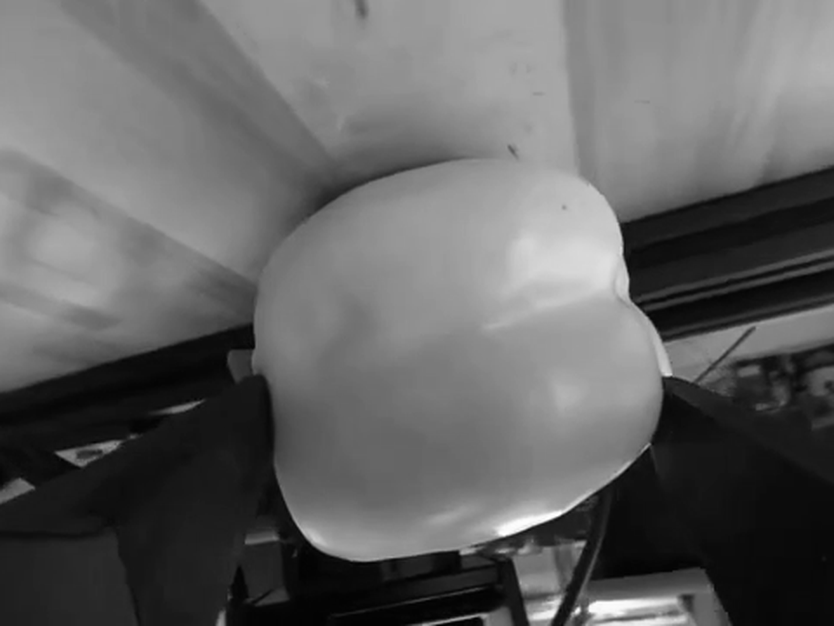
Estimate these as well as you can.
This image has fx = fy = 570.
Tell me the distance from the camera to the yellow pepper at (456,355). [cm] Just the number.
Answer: 8.7
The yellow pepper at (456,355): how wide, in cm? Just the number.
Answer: 6.4
